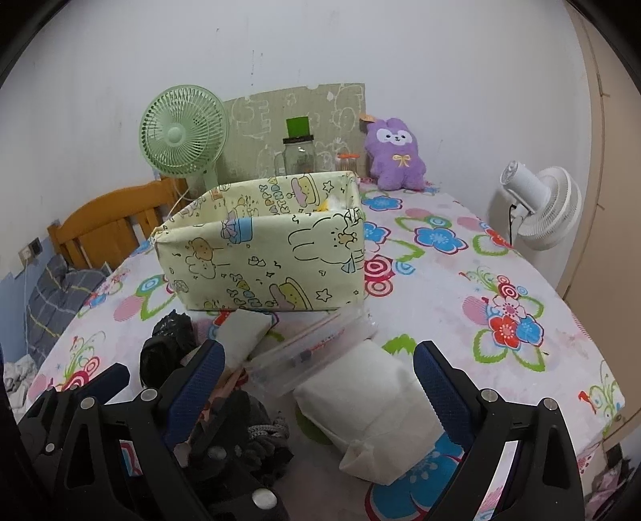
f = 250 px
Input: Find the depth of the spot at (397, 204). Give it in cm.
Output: 44.7 cm
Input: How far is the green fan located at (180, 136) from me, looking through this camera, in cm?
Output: 38.5 cm
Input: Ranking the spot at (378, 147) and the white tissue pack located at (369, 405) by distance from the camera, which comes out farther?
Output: the spot at (378, 147)
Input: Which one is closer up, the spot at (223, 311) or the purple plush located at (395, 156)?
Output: the spot at (223, 311)
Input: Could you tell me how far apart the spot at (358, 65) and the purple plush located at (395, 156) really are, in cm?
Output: 29.5 cm
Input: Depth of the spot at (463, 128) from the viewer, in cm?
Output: 55.1 cm
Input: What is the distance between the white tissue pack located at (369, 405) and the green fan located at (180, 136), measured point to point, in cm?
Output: 53.4 cm
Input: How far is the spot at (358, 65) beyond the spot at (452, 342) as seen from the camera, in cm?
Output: 29.6 cm
